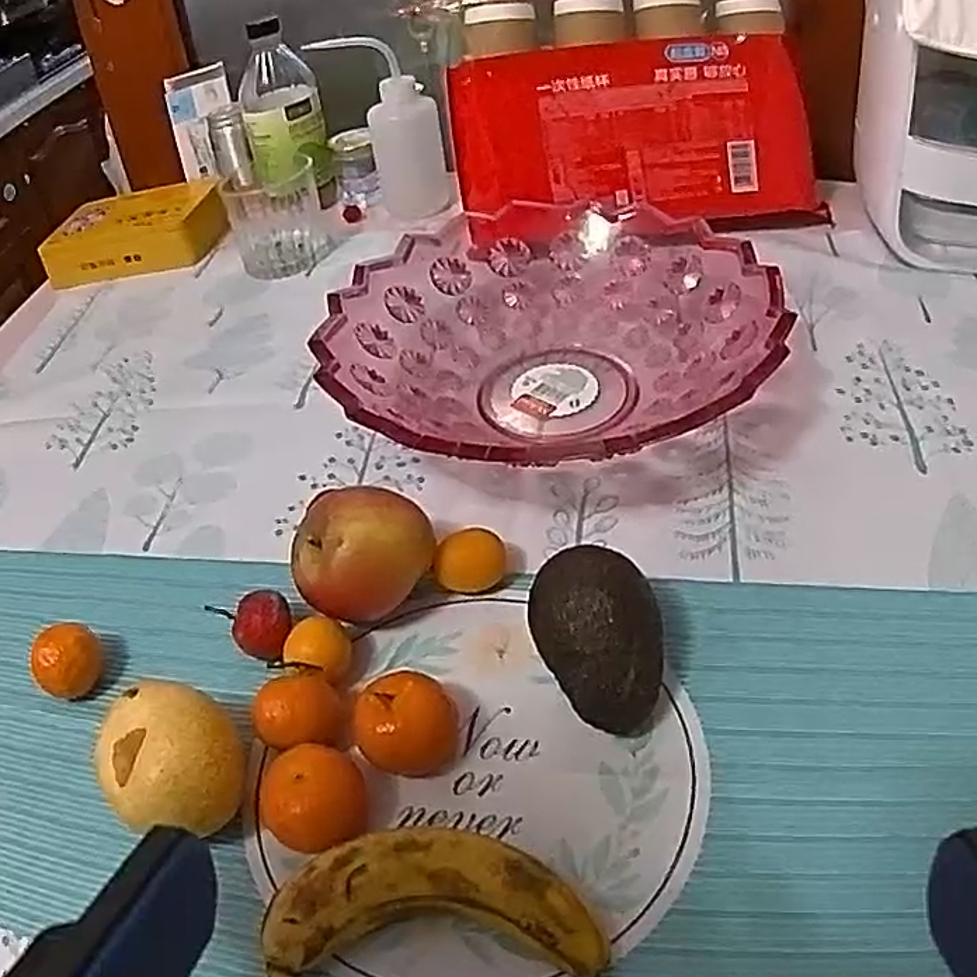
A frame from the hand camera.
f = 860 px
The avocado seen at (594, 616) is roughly 2.1 in across.
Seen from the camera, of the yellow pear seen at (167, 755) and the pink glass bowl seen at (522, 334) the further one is the pink glass bowl.
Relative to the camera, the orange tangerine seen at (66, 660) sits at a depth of 14.9 in.
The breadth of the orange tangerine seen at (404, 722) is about 1.7 in.
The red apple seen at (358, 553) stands 2.6 in high.
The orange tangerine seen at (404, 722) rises 1.5 in from the table.
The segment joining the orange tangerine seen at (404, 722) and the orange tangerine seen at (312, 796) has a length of 1.9 in.
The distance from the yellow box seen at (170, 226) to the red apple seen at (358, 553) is 19.9 in.
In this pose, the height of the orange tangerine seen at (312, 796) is 1.4 in.
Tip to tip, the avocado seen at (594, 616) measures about 3.3 in.
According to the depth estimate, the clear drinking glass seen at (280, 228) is 24.8 in from the camera.
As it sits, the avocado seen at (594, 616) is 2.1 in tall.
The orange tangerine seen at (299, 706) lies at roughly 13.8 in from the camera.
